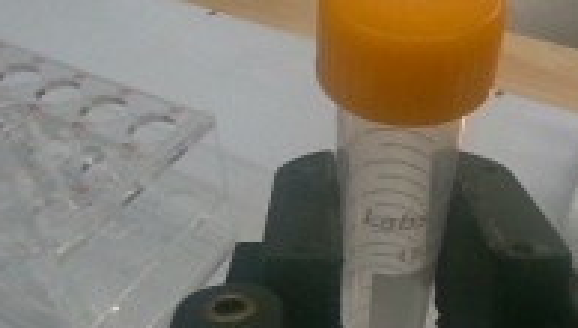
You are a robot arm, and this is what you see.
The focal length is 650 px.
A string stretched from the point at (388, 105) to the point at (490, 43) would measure 1 centimetre.
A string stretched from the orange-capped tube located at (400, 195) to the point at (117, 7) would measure 42 centimetres.
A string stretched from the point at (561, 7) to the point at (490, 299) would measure 199 centimetres.
